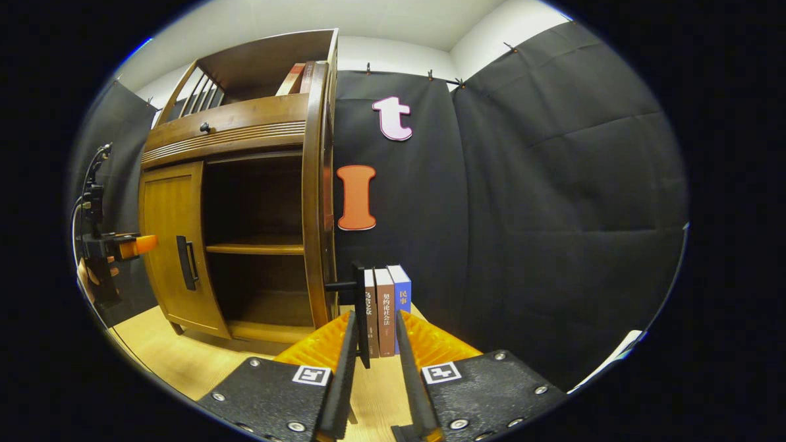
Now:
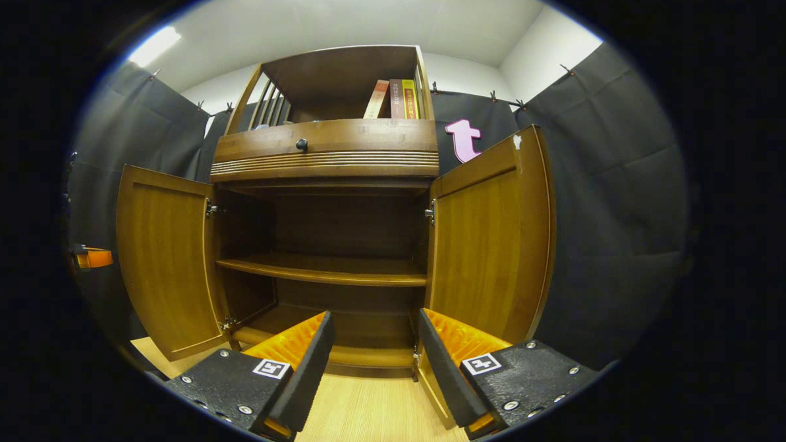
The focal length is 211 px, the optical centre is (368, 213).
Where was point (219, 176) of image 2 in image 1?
[146, 164]
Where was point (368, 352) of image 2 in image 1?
[286, 328]
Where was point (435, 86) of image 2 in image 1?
[368, 67]
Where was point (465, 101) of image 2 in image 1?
[397, 80]
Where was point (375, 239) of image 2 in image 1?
[292, 216]
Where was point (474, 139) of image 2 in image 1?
[403, 115]
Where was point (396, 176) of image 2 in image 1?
[278, 146]
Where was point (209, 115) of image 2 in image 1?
[157, 109]
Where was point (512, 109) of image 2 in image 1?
[450, 87]
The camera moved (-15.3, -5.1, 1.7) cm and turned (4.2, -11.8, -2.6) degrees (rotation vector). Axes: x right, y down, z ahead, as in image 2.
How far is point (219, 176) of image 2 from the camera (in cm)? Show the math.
Match in image 1: (146, 164)
Lens distortion: too large to triangulate
Estimated depth ≈ 43.8 cm
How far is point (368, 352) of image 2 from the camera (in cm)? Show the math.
Match in image 1: (286, 328)
Lens distortion: too large to triangulate
Estimated depth ≈ 49.0 cm
